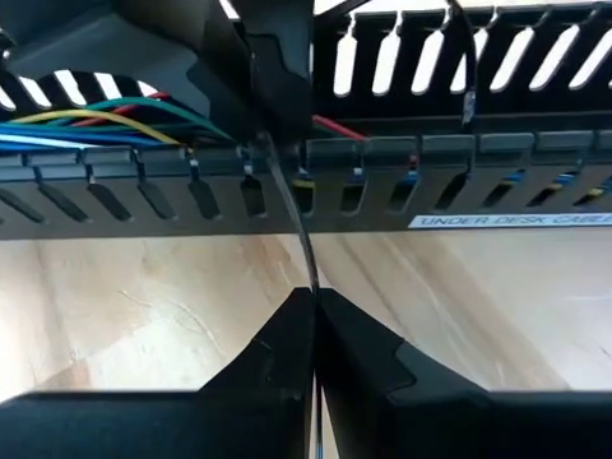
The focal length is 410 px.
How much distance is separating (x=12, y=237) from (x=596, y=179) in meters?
0.194

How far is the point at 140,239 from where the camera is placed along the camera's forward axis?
0.481 feet

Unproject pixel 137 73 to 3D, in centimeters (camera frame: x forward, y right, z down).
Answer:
(9.0, -3.8, -3.5)

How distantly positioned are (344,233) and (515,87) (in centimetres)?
9.5

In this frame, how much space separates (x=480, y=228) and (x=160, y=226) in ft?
0.373

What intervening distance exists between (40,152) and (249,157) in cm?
6.1

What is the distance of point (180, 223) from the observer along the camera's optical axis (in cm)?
13.9

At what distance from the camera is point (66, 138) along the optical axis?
14.0 cm

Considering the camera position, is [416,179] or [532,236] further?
[532,236]

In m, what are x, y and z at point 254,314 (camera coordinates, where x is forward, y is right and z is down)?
(0.136, -0.017, 0.028)

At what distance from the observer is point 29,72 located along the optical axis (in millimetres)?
85

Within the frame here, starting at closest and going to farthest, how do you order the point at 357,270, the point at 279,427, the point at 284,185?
the point at 279,427 → the point at 284,185 → the point at 357,270

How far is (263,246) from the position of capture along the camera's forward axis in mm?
147

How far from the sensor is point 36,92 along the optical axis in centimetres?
15.5

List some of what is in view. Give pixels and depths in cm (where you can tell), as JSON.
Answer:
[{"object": "ziptie", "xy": [309, 260]}, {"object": "black slotted duct", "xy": [250, 191], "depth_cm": 12.5}]

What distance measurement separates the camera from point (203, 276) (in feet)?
0.465

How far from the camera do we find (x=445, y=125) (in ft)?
0.574
